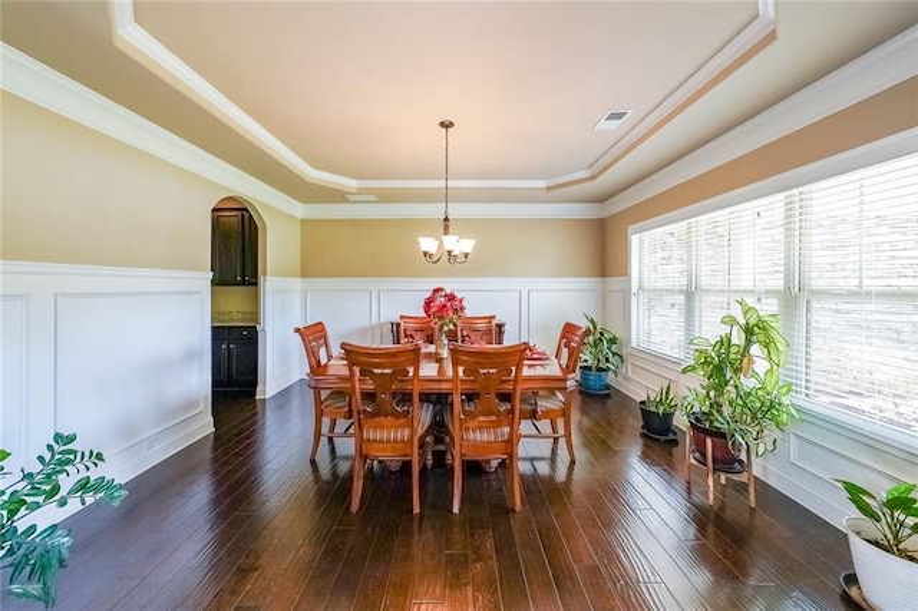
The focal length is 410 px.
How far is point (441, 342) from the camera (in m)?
3.43
